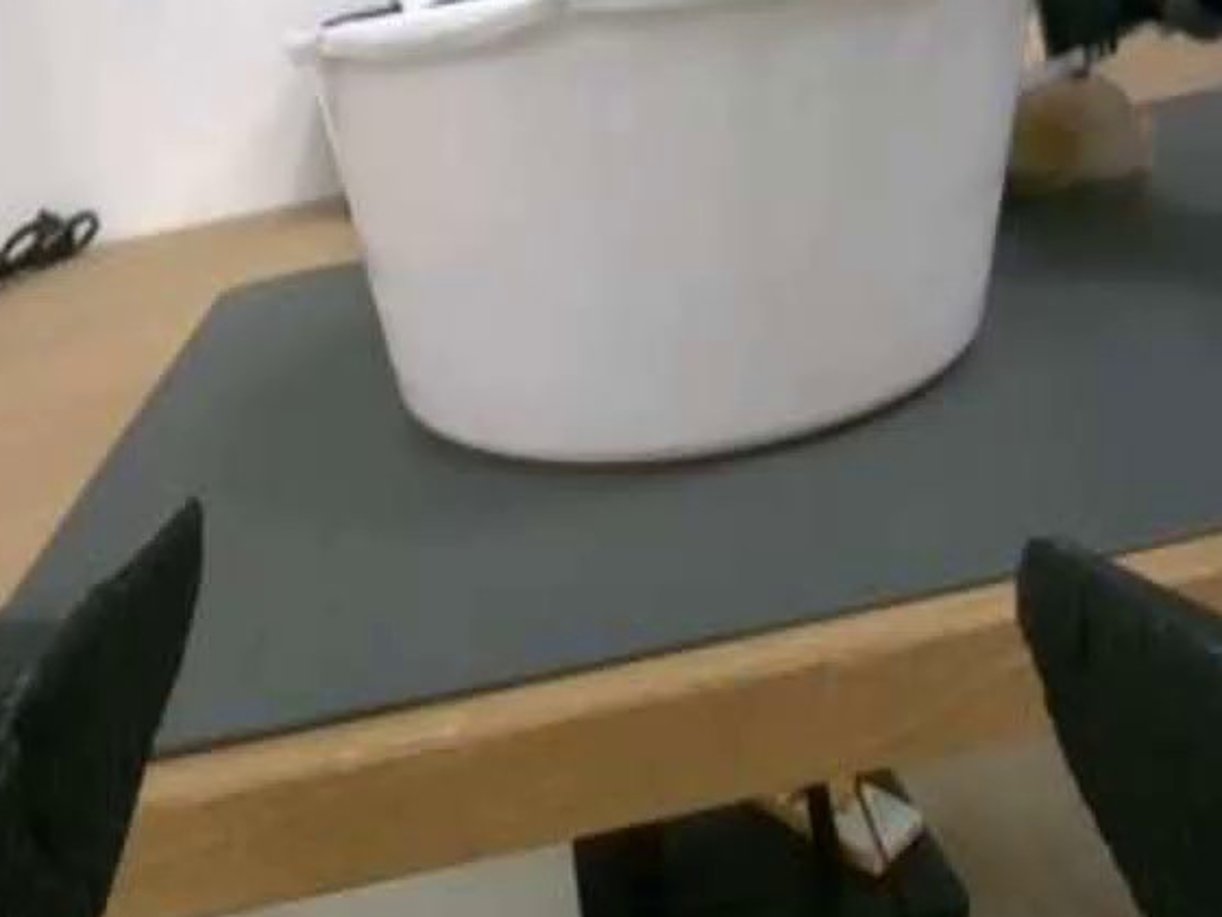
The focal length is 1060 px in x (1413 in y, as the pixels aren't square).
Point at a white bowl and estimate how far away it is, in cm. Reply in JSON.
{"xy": [674, 203], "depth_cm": 25.4}
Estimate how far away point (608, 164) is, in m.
0.251
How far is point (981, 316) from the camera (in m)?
0.350
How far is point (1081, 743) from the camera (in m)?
0.112
